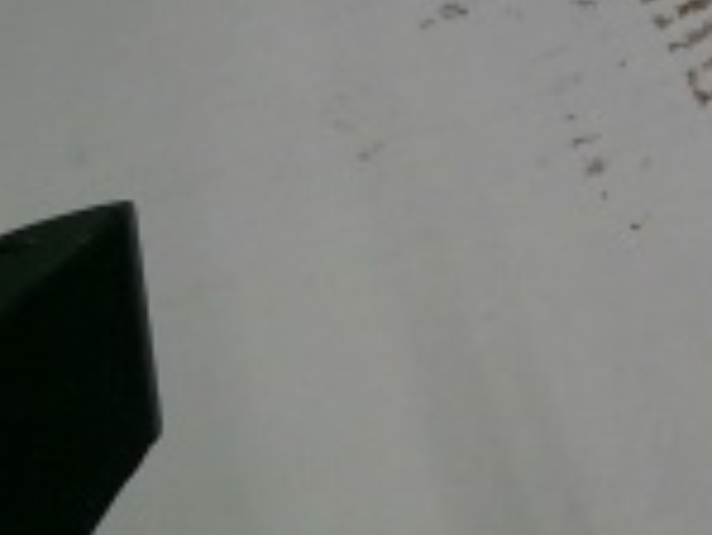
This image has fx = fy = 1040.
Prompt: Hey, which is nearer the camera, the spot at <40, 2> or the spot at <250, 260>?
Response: The spot at <250, 260> is nearer the lens.

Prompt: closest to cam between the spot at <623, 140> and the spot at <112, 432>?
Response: The spot at <112, 432>, I think.

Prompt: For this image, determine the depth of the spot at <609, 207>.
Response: Estimated at 29.7 cm.

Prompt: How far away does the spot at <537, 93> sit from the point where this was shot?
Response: The camera is 31.8 cm from the spot at <537, 93>.

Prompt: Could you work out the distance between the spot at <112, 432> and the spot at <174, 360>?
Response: I get 20.7 cm.

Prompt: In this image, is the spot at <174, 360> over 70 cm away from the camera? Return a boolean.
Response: false

